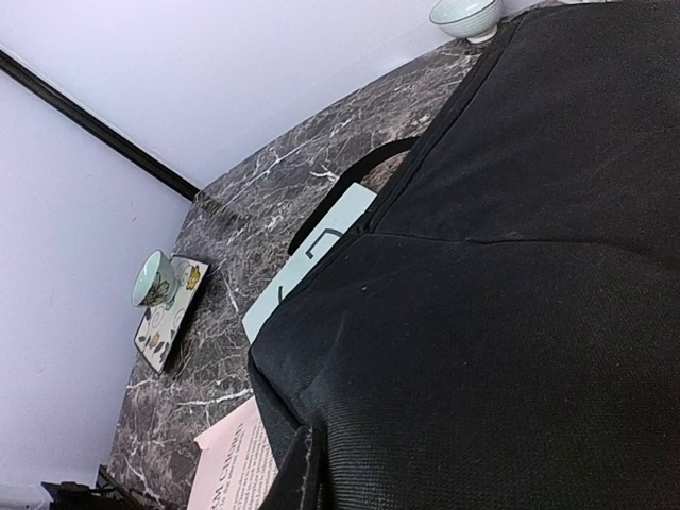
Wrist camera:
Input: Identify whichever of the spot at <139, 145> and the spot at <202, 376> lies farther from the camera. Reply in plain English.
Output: Looks like the spot at <139, 145>.
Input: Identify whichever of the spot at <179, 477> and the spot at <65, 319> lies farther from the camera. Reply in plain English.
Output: Looks like the spot at <65, 319>.
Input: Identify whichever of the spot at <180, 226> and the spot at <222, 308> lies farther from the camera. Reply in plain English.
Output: Looks like the spot at <180, 226>.
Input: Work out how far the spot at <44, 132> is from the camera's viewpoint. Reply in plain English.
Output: It's roughly 25 inches from the lens.
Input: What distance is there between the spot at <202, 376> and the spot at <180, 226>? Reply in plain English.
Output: It comes to 21 inches.
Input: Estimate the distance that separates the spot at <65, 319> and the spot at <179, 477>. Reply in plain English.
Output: roughly 18 inches
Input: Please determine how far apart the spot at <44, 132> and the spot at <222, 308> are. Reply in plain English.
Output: About 26 inches apart.
